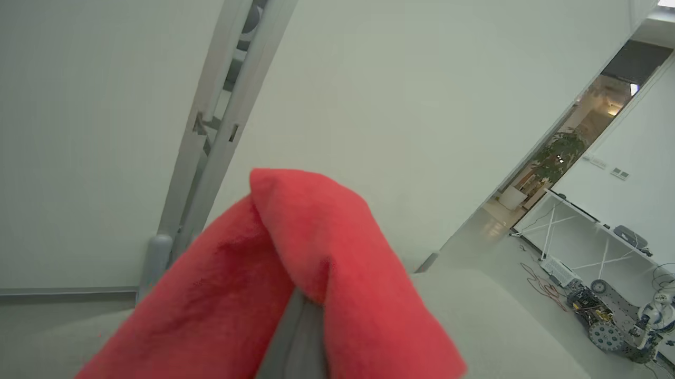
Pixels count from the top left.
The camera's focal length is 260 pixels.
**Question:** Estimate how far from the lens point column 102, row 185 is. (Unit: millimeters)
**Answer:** 405 mm from the camera.

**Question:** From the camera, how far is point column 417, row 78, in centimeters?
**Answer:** Point column 417, row 78 sits about 53.1 cm away.

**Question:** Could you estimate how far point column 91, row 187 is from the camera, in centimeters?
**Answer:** Around 40.0 cm.

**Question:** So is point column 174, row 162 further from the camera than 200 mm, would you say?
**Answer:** Yes

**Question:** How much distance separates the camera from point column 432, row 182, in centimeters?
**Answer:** It's roughly 77.9 cm from the lens.

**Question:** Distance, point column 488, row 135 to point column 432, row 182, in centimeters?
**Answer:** Approximately 21.1 cm.

